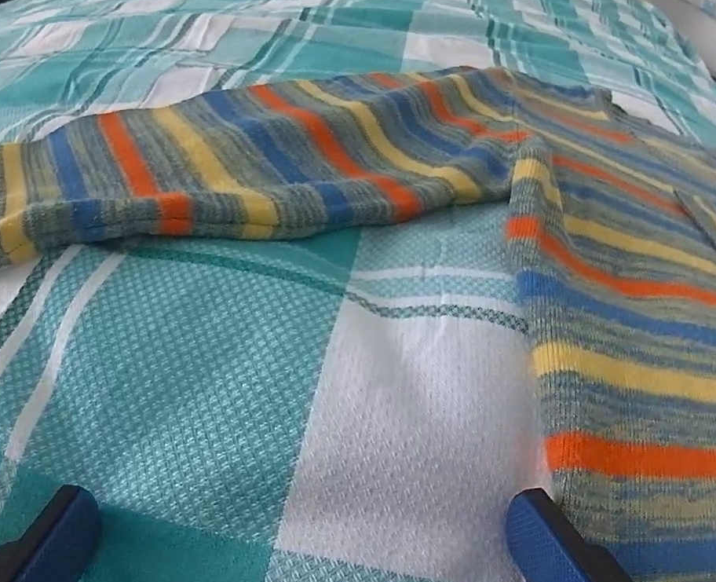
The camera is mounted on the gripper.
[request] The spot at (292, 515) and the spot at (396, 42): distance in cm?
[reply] 36.4
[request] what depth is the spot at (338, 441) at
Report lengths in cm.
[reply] 10.3
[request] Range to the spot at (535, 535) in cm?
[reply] 8.1
